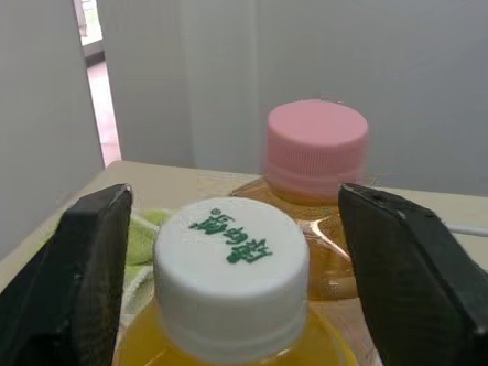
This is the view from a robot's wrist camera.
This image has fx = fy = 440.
the cap near (230, 257) width - 0.028 metres
the cap near (230, 257) camera range - 0.079 metres
